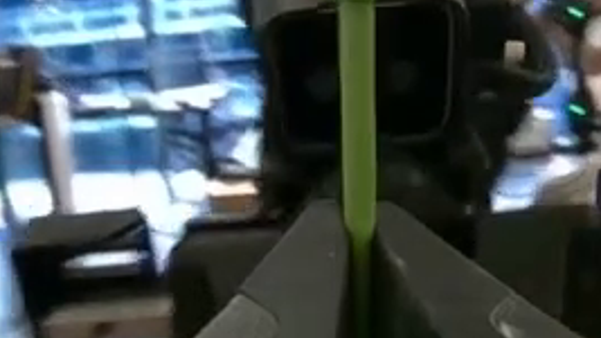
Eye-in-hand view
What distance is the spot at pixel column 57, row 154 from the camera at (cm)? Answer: Its depth is about 377.1 cm.
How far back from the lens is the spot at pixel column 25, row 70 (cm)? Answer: 379.0 cm.
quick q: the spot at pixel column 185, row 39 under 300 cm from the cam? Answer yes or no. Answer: No
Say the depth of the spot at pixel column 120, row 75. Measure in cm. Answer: 439.1 cm, roughly.
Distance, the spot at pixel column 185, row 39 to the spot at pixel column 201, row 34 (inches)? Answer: Roughly 4.0 in.
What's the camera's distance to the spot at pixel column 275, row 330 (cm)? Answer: Looks like 6.9 cm.
